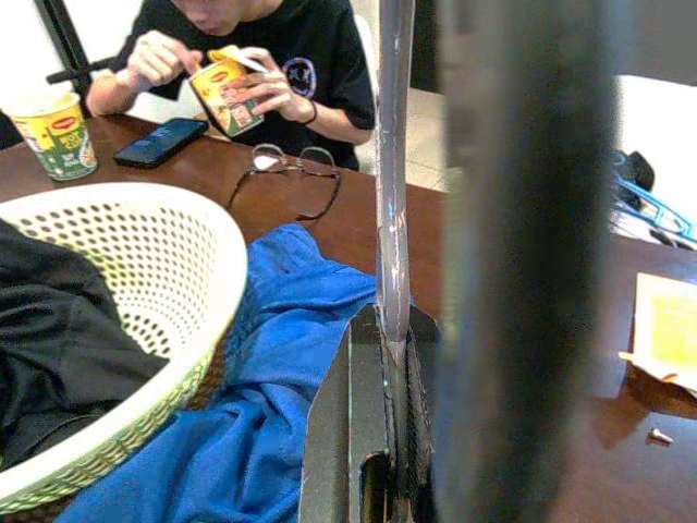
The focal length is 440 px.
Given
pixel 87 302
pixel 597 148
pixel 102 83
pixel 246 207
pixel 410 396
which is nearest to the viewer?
pixel 597 148

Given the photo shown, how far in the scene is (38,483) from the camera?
0.618 ft

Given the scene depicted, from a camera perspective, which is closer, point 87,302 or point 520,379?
point 520,379

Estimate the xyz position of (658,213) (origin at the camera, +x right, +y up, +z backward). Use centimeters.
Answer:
(44.8, 6.5, -64.0)

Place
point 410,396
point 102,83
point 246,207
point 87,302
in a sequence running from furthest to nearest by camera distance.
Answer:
1. point 102,83
2. point 246,207
3. point 87,302
4. point 410,396

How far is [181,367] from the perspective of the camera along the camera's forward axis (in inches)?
9.46

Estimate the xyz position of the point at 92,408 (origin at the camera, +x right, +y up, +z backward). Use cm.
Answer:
(-18.2, -10.6, -30.9)

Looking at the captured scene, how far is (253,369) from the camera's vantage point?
27.5cm

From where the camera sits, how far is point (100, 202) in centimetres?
39.3

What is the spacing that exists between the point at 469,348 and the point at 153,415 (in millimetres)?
219

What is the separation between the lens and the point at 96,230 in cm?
40.3

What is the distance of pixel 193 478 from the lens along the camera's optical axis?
215mm

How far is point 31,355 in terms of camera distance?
0.311 m

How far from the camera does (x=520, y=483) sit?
2.61 inches

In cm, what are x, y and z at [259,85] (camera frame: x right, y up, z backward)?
(-13.8, 26.2, -66.9)

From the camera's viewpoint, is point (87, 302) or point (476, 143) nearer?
point (476, 143)

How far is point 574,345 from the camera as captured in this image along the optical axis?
61 mm

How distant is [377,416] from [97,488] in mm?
198

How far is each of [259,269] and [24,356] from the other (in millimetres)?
184

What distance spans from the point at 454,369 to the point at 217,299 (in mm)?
239

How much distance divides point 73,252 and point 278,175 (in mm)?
272

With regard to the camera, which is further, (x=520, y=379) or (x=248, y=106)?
(x=248, y=106)

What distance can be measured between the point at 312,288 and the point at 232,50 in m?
0.449
